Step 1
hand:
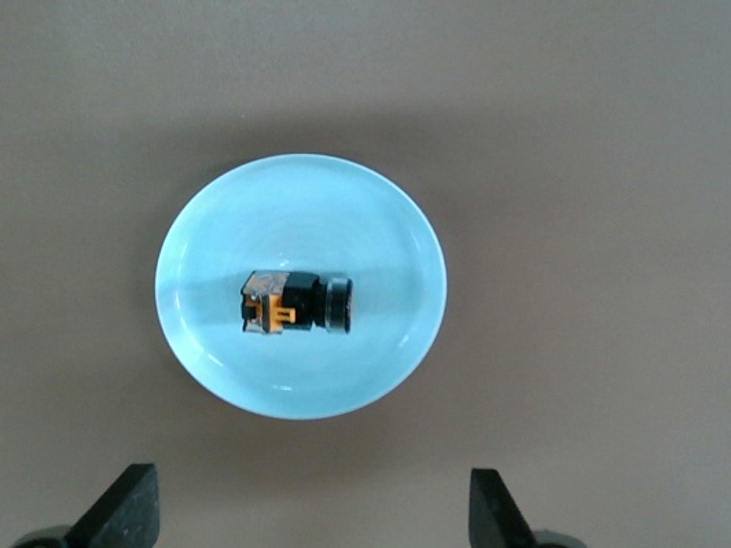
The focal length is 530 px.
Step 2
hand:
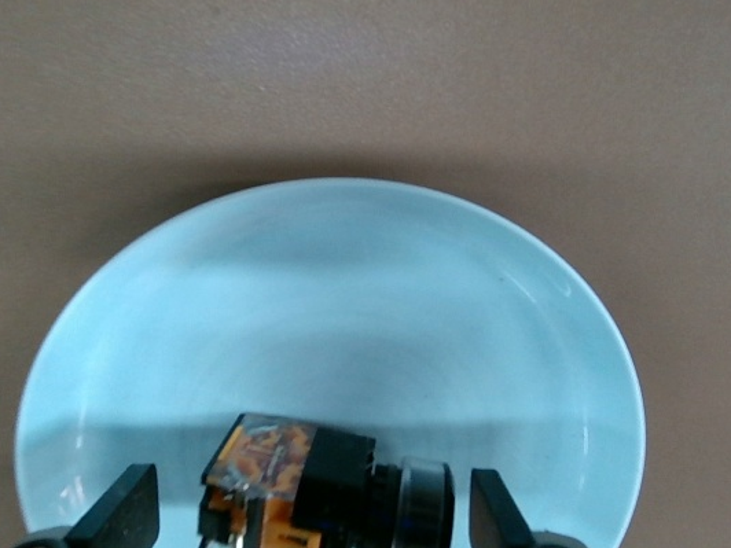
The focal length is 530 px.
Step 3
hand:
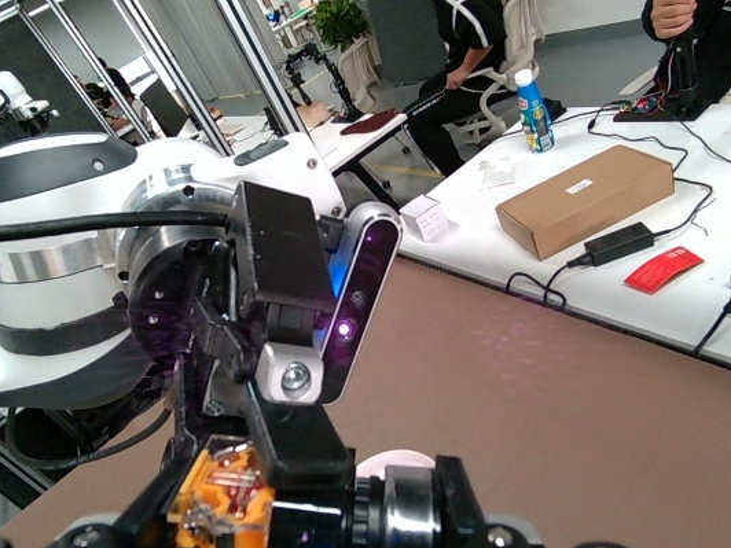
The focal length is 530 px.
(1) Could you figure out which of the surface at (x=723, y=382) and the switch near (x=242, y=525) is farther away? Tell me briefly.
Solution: The surface at (x=723, y=382).
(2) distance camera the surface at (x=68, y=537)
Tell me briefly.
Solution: 0.109 m or so.
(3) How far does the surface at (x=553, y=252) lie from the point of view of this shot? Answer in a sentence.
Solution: The depth is 1.062 m.
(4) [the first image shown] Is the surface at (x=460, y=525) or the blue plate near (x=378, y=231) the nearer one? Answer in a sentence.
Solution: The closer one is the blue plate near (x=378, y=231).
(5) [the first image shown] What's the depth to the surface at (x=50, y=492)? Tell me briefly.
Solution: Roughly 0.392 m.
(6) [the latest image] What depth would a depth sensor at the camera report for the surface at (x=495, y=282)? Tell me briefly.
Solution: Maybe 1.072 m.
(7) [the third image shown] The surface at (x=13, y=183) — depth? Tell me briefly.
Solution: 0.234 m or so.
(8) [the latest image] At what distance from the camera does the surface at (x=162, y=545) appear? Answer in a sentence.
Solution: I'd say 0.124 m.
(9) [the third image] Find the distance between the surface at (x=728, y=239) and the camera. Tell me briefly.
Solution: Close to 0.898 m.
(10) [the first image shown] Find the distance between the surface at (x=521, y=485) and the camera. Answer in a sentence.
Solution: I'd estimate 0.447 m.
